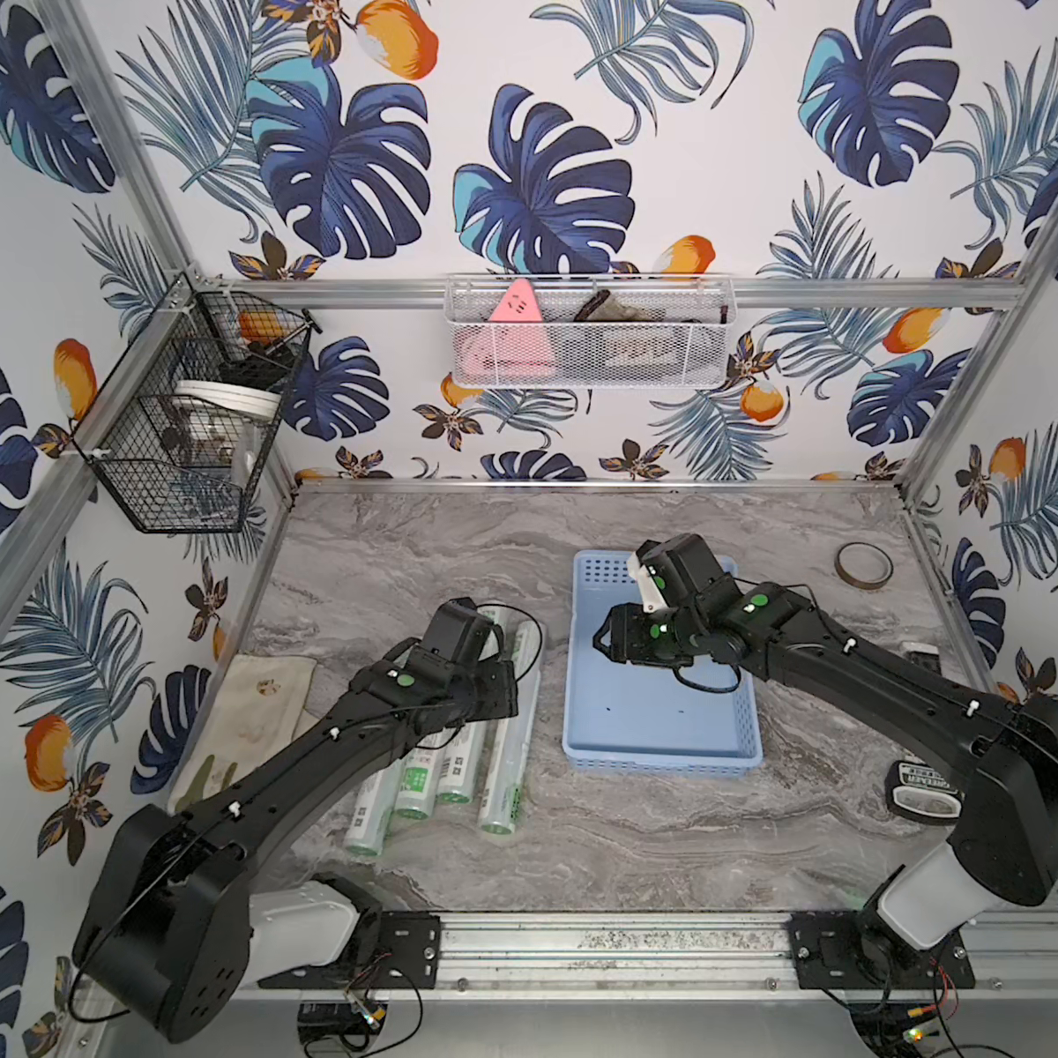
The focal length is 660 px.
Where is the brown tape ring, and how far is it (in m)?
(853, 579), 1.102 m
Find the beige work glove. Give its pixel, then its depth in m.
(258, 698), 0.966 m
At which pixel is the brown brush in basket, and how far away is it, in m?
(600, 307), 0.923 m
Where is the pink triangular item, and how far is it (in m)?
(519, 301), 0.900 m
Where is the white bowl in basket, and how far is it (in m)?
(248, 398), 0.816 m
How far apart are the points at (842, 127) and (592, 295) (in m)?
0.359
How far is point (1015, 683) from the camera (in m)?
0.995
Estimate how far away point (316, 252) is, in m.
0.927
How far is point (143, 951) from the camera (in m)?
0.420
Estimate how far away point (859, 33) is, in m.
0.731
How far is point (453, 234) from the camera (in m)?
0.901
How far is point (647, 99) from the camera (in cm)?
78.0
